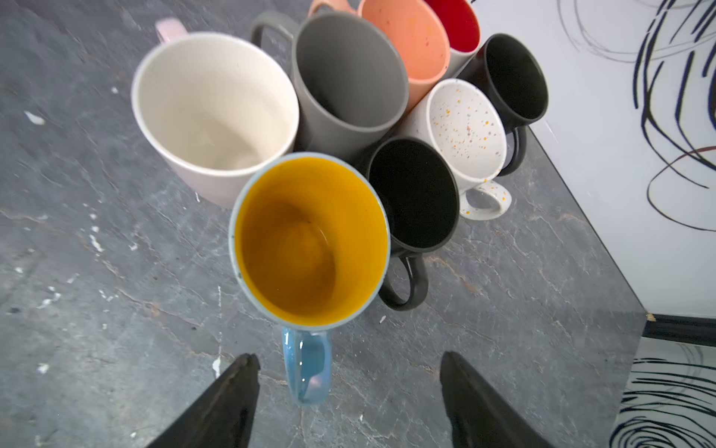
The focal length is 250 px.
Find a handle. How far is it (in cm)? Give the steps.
Pixel: (307, 346)
Edge pixels: (285, 366), (330, 364)
Size in pixels = sqrt((330 - 285)**2 + (366 - 364)**2) = 45 px
True size ~ 2.4 cm
Distance from the camera = focal length * true size / size in pixels = 250 * 2.4 / 45 = 13.3 cm
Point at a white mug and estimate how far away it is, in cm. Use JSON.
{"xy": [453, 118], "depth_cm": 25.4}
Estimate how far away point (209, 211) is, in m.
0.215
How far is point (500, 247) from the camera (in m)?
0.332
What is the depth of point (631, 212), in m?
0.403
